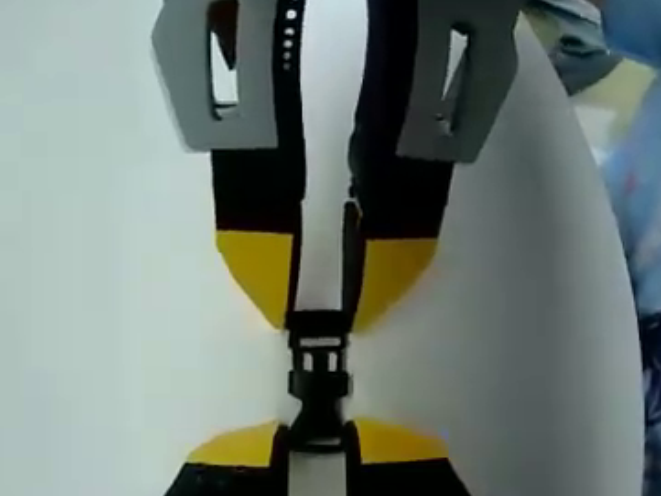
Which is farther from the spot the photo was taken from, the white table @ (x=13, y=334) or pixel (x=520, y=182)?
pixel (x=520, y=182)
What is the depth value of pixel (x=308, y=77), in metres? Round it. Just the number.
0.19
Need depth of the black plastic buckle @ (x=319, y=381) from the camera. In metres, please. Round it. Just the number.
0.12
Compute the depth of pixel (x=420, y=385) in camera coordinates. In metres, please. Round it. Just the number.
0.13
Measure how far the white table @ (x=13, y=334) and the black plastic buckle @ (x=319, y=381) are from each other. In metres, please. Round it. Just the number.
0.13
What depth would a depth sensor at the camera report for pixel (x=451, y=381), in metres? Round it. Just the number.
0.13
camera to pixel (x=442, y=337) distance pls
In metres, please. Round it. Just the number.
0.14
Estimate the true distance between pixel (x=520, y=182) and pixel (x=308, y=77). In metres, please. Round it. Just the number.
0.12
